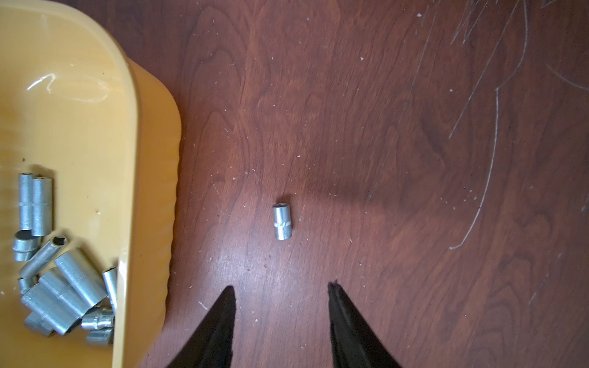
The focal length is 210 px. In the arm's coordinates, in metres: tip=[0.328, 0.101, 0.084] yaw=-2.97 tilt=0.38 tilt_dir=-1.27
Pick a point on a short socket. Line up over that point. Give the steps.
Short socket: pixel (281, 210)
Going straight down, the gripper lands at: (292, 240)
Gap right in the picture ~ -0.008 m
Gap up in the picture ~ 0.025 m
Picture right, in the arm's axes = (cos(yaw), sin(yaw)) = (cos(-2.97), sin(-2.97)) = (-0.985, -0.171)
Picture up, in the arm's axes = (-sin(yaw), cos(yaw)) = (0.171, -0.985)
Move = gap right * picture right + gap up * picture up = -0.008 * (-0.985, -0.171) + 0.025 * (0.171, -0.985) = (0.012, -0.023) m
Goal = tip + move = (0.328, 0.101) + (0.012, -0.023) = (0.340, 0.078) m
Distance to move = sqrt(0.012**2 + (-0.023)**2) = 0.026 m
Lined up before the move (within 0.02 m)? 0.026 >= 0.02, so no
